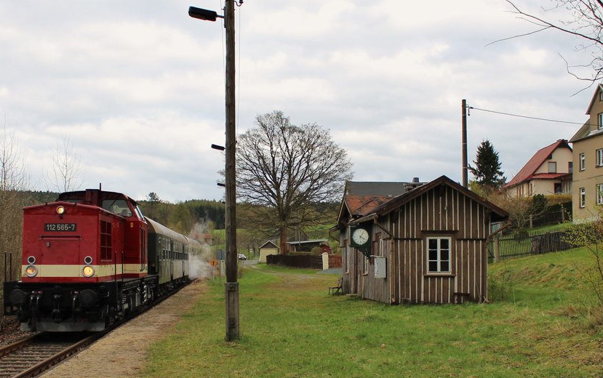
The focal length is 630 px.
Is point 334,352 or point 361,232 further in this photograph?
point 361,232

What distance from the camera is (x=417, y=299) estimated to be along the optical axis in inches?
780

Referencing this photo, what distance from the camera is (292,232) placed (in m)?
61.0

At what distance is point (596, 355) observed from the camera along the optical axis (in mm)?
9509

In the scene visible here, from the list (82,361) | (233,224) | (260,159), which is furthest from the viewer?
(260,159)

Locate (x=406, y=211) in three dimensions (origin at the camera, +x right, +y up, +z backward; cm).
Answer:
(332, -72, -1992)

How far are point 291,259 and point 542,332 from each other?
156ft

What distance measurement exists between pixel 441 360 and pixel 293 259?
48.6 m

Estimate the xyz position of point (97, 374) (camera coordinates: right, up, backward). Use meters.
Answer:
(-3.27, -2.97, -10.10)

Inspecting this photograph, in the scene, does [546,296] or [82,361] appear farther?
[546,296]

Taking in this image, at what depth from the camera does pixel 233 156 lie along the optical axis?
1374cm

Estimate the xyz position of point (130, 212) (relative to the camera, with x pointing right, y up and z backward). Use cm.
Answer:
(-493, -68, -1825)

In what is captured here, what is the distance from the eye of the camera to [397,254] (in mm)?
19995

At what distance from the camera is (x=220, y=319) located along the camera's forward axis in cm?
1769

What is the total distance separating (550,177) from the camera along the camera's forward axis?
6036 cm

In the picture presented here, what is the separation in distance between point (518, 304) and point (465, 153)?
334 inches

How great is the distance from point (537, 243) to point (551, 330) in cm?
2246

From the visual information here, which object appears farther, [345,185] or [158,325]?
[345,185]

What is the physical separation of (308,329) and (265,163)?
41069 mm

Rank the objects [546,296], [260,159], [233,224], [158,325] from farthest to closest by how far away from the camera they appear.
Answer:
[260,159]
[546,296]
[158,325]
[233,224]

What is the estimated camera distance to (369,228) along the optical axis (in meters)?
22.8

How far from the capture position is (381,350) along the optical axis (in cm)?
1163

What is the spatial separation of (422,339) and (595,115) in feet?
109
